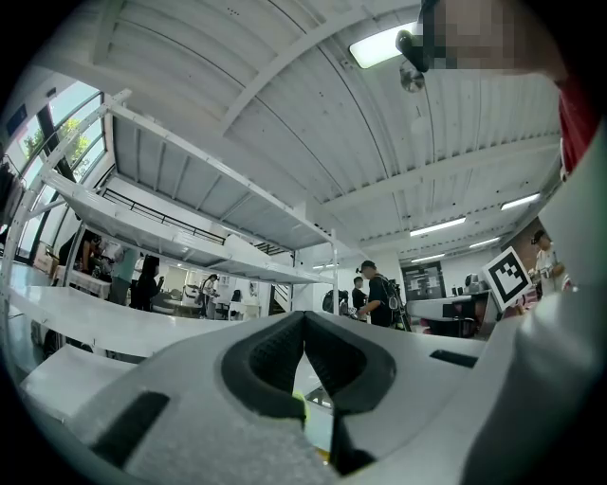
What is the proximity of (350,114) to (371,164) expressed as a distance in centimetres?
76.3

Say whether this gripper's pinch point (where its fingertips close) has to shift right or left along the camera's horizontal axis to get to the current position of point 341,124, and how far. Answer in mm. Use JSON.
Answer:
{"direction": "right", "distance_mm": 413}

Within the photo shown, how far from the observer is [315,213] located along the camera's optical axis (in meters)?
2.500

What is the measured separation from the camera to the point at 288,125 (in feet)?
4.295

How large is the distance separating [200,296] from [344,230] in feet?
16.486

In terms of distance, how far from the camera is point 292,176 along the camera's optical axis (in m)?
2.009

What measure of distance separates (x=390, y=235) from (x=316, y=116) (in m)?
3.401

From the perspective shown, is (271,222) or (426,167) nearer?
(271,222)

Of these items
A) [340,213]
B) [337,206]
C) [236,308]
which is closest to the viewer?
[337,206]

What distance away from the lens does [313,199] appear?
2.404 metres

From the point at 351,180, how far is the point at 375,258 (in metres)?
3.693

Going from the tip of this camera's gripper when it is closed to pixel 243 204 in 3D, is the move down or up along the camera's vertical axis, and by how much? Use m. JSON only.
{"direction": "up", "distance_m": 0.315}

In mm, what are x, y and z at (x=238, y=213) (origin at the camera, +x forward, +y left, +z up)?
(1077, 516, 220)

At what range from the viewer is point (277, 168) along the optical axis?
1833 millimetres

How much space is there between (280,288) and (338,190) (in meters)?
4.208

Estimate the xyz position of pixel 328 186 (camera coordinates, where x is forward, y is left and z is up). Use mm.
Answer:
(2170, -409, 876)

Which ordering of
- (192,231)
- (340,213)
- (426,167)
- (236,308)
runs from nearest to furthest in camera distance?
1. (426,167)
2. (340,213)
3. (236,308)
4. (192,231)

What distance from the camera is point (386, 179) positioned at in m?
1.878

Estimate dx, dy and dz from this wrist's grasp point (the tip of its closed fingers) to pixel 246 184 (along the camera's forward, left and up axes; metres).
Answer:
(0.641, 0.332, 0.378)

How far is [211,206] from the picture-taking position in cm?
98.2

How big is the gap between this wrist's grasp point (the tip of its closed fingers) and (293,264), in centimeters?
169.1

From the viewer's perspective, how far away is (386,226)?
3.206 metres

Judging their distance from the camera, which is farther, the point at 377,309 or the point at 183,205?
the point at 377,309

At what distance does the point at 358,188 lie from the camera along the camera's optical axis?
7.038 feet

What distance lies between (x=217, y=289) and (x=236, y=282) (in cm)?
90.5

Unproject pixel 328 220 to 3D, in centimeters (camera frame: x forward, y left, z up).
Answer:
(283.4, -51.9, 41.9)
